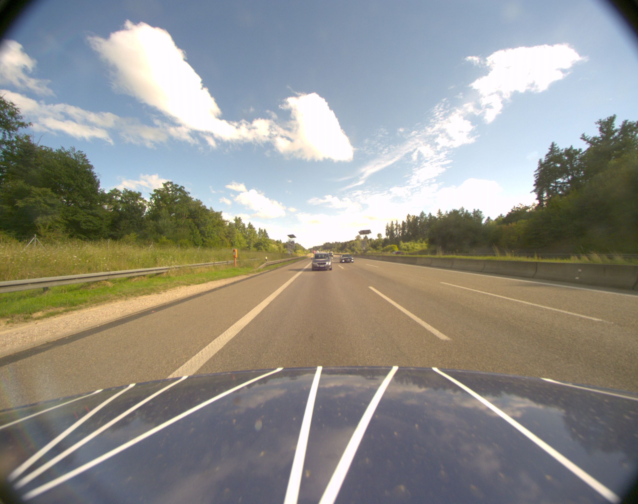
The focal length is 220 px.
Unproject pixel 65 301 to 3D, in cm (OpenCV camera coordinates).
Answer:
(-803, 147, 706)

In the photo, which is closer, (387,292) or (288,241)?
(387,292)

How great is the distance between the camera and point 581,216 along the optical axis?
31.0 meters

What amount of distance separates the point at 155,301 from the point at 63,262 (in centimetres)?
699

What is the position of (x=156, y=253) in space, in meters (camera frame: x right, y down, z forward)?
(-13.81, -0.06, 18.85)

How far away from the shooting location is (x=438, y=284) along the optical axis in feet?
34.8

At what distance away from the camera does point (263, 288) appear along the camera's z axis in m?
11.3

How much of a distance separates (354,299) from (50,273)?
41.1ft

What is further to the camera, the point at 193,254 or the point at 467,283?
the point at 193,254

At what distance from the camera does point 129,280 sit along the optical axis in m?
10.6

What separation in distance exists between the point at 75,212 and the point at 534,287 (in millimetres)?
46225

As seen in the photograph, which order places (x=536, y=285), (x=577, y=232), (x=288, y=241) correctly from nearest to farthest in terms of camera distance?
1. (x=536, y=285)
2. (x=577, y=232)
3. (x=288, y=241)

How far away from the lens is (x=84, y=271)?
11.1 m

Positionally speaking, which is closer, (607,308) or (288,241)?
(607,308)

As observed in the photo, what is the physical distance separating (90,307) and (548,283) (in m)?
17.5

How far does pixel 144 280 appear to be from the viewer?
11358mm

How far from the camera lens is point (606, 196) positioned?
2510cm

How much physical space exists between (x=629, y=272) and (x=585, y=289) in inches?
46.1

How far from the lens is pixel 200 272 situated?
49.6 ft

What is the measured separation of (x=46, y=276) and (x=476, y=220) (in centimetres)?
6413

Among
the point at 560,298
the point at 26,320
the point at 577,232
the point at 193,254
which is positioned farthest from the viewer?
the point at 577,232

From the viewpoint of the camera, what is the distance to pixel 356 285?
36.2 ft

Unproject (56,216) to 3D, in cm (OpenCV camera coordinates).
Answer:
(-3180, -460, 2705)
